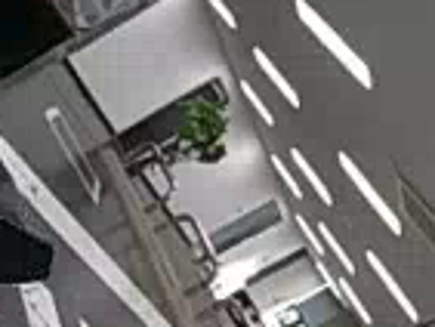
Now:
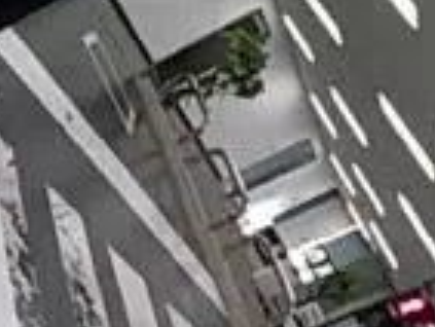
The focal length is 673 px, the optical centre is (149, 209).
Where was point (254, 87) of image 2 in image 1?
[216, 153]
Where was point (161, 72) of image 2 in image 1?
[124, 142]
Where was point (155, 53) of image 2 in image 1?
[117, 125]
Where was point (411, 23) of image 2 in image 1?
[365, 83]
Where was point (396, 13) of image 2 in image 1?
[349, 76]
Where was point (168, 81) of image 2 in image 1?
[131, 151]
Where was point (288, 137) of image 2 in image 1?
[253, 199]
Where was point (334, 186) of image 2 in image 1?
[302, 246]
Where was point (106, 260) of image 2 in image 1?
out of view
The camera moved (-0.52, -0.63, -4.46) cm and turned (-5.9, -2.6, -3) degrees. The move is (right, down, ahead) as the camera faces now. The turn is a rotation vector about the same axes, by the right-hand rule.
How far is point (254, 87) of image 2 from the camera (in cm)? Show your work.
Same point in image 1: (216, 153)
Lens distortion: small
Without the rotation = (216, 153) rotated by (5.9, 2.6, 3) degrees = (253, 86)
Parallax in x = 253 − 254 = -1 px, too small to triangulate
Estimated depth ≈ 843.5 cm
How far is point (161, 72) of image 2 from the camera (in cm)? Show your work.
Same point in image 1: (124, 142)
Lens distortion: small
Without the rotation = (124, 142) rotated by (5.9, 2.6, 3) degrees = (160, 71)
Parallax in x = 160 − 161 = -1 px, too small to triangulate
Estimated depth ≈ 852.3 cm
